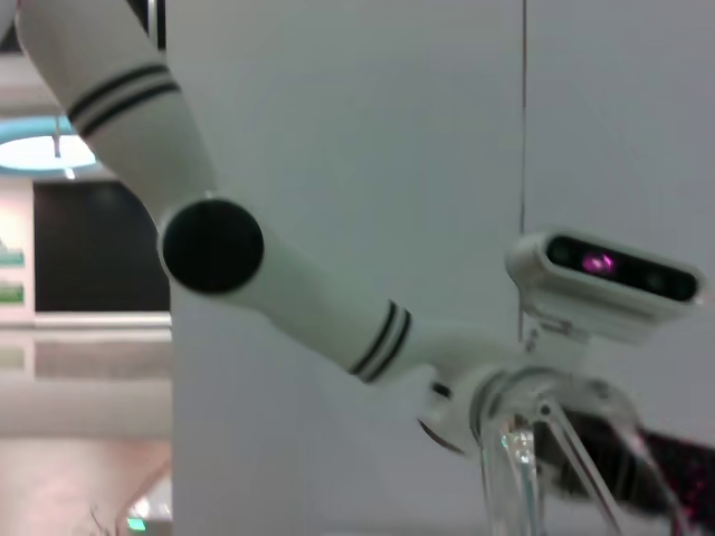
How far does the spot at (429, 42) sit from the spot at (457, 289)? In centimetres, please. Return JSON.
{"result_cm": 26.5}

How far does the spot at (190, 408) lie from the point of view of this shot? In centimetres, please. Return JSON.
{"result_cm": 76.9}

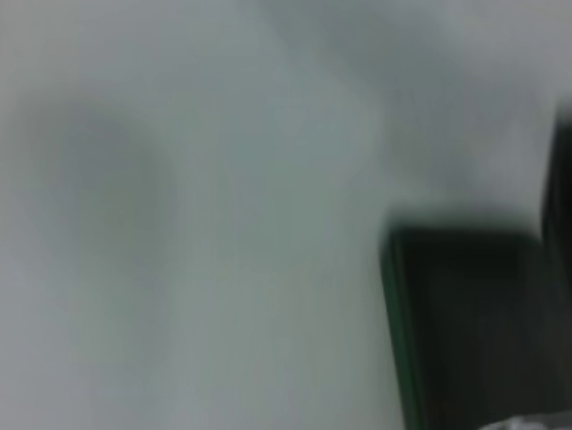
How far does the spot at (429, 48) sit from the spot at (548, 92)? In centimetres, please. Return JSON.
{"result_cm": 6.4}

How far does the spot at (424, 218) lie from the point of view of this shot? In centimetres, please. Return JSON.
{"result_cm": 41.1}

